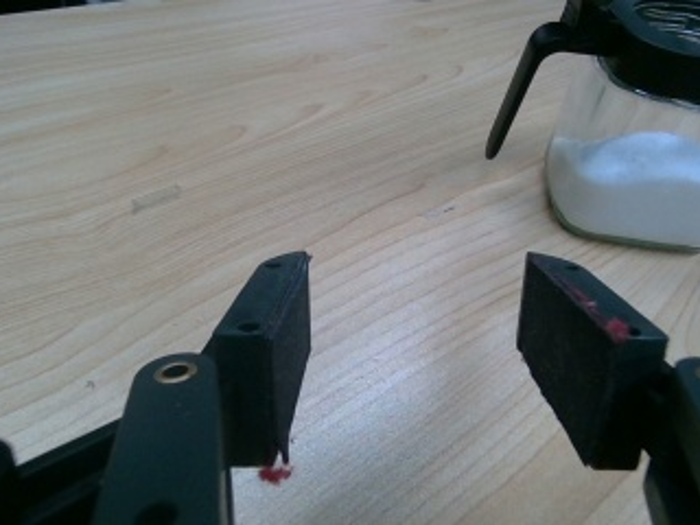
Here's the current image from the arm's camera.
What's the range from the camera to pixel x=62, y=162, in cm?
23.0 centimetres.

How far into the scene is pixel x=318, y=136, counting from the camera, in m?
0.256 metres.

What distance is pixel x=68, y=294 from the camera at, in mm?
173 millimetres.

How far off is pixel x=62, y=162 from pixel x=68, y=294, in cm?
9.0 centimetres.

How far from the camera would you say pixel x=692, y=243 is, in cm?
19.4 centimetres.

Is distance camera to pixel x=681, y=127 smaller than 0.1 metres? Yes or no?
No.

